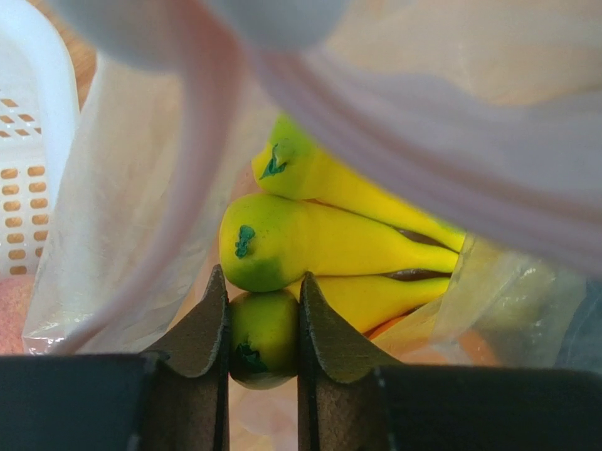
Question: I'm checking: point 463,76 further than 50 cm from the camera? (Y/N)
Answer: N

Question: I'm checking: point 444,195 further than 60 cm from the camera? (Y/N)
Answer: N

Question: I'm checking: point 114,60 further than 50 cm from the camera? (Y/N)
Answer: N

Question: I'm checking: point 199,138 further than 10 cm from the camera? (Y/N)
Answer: Y

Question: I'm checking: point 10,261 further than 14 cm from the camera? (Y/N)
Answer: Y

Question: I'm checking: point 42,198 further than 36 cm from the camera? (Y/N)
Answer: N

